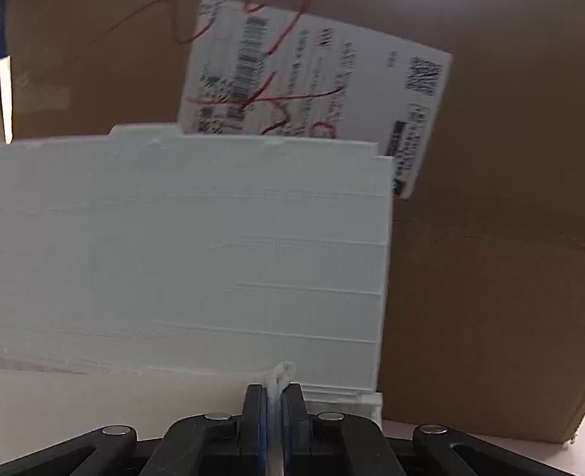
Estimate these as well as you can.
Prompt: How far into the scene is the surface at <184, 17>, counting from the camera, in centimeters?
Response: 22.7 centimeters.

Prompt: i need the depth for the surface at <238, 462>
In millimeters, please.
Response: 83 millimeters.

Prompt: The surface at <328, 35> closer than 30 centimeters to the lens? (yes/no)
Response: Yes.

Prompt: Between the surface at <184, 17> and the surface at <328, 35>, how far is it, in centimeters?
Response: 7.8 centimeters.

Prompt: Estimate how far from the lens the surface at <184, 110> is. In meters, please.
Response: 0.245 meters.

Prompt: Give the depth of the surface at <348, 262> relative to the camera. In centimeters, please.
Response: 16.2 centimeters.

